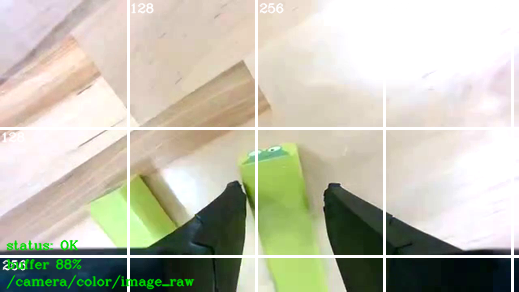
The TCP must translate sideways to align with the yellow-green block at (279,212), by 0.3 centimeters left.
